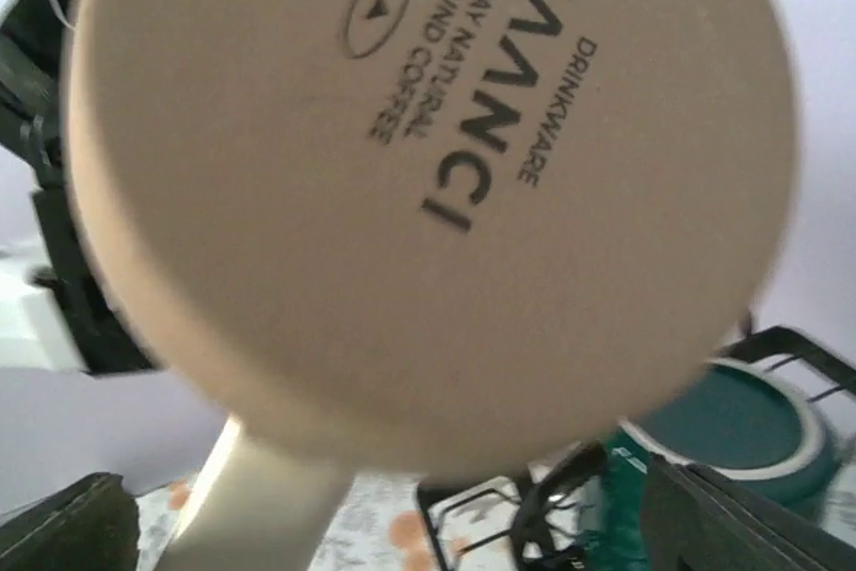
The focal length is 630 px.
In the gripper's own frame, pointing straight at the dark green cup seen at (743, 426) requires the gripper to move down.
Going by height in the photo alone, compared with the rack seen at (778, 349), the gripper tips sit lower.
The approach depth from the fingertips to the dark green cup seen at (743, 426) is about 11.1 cm.
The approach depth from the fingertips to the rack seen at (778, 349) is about 19.2 cm.
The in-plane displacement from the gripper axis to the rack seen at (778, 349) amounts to 18.2 cm right and 8.7 cm down.
